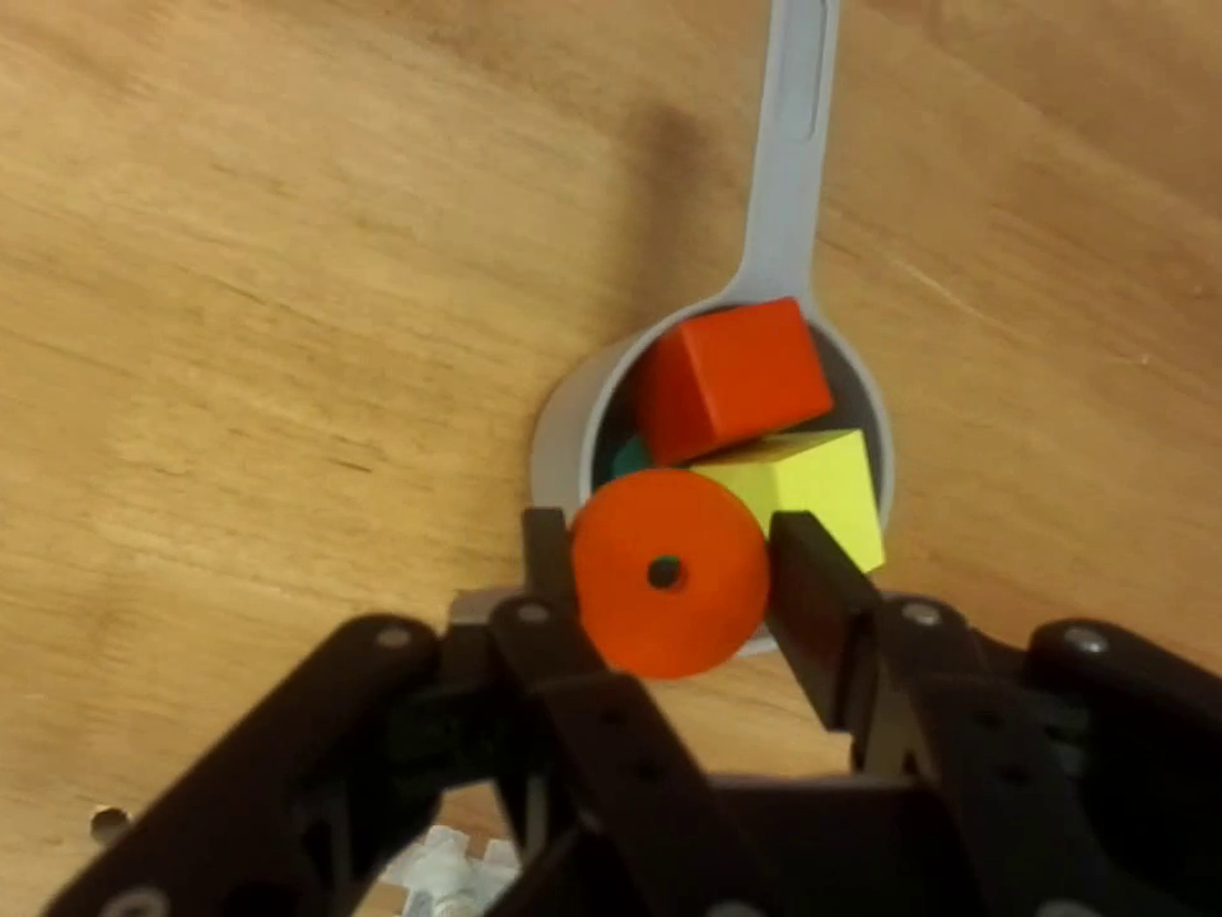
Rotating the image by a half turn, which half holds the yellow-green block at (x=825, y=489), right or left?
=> left
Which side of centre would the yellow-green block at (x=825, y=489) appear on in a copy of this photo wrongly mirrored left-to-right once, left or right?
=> left
